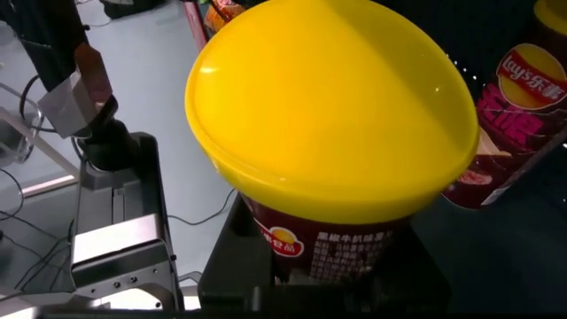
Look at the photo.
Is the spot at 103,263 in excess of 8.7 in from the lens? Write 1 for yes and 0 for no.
1
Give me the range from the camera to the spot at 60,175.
About 152.3 cm from the camera.
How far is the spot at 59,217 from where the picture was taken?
Estimated at 139.1 cm.
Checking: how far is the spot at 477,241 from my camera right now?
29.3 cm.
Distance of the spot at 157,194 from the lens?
Its depth is about 54.2 cm.
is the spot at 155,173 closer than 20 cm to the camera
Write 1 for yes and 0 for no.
0
